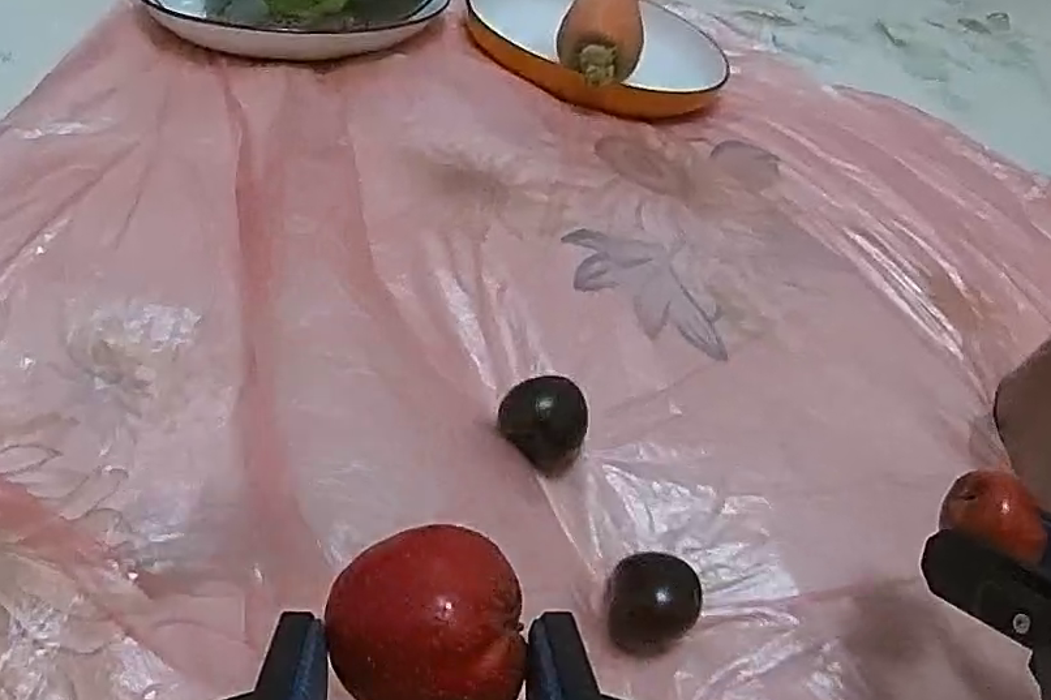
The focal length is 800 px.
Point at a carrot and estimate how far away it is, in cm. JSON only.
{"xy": [601, 16], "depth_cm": 39.7}
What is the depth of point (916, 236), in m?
0.390
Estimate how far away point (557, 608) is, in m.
0.218
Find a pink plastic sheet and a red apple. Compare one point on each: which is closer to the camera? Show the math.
Pink plastic sheet: at (103, 280), depth ≈ 26.2 cm
Red apple: at (425, 626), depth ≈ 10.9 cm
Compare the depths: 10.9 < 26.2
Closer to the camera: red apple
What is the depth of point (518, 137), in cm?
36.5
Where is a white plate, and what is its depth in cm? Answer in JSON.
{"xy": [167, 8], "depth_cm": 37.6}
